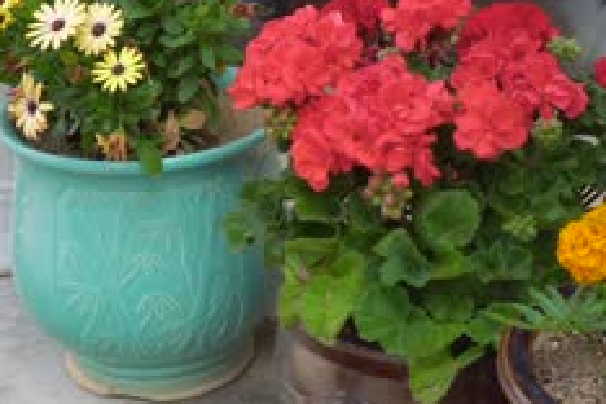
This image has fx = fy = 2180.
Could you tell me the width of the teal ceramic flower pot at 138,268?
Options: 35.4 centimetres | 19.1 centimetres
19.1 centimetres
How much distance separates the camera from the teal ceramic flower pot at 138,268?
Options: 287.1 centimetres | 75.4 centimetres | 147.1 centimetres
147.1 centimetres
